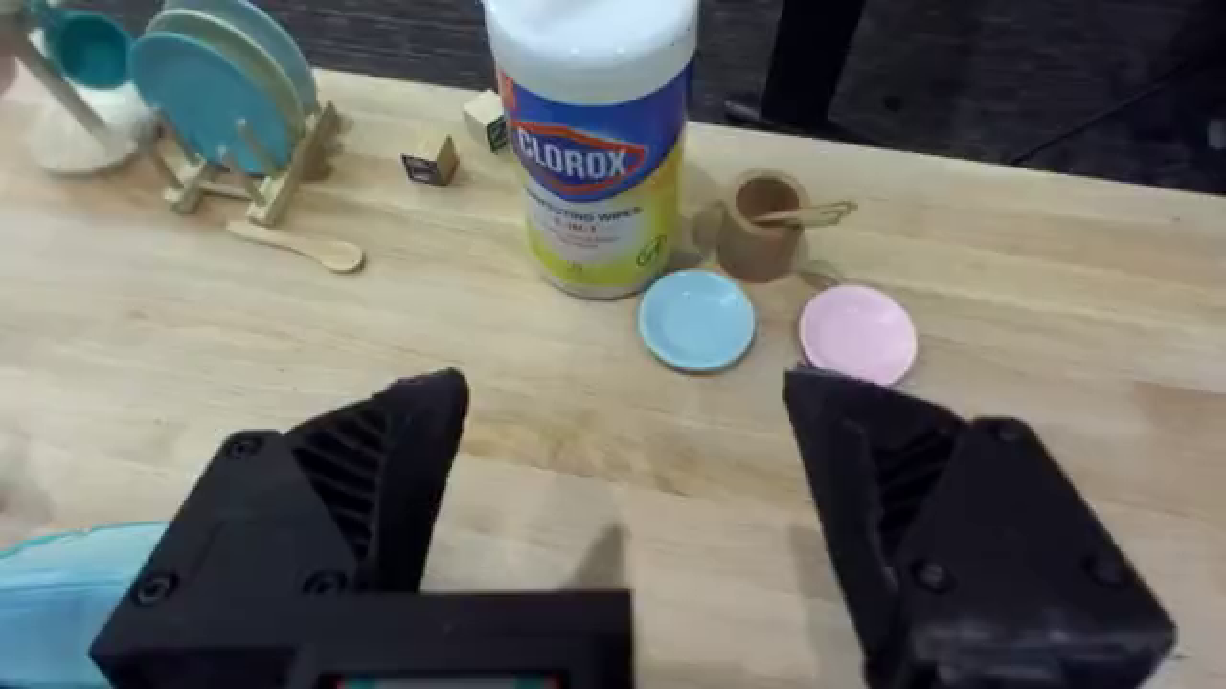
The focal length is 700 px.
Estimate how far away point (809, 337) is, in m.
0.481
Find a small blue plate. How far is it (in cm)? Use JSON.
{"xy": [696, 309], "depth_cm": 48.8}
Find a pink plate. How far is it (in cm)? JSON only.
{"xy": [857, 328], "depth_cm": 48.5}
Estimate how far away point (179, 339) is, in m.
0.489
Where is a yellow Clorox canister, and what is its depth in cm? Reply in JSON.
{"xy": [594, 56], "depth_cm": 32.2}
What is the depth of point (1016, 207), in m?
0.546
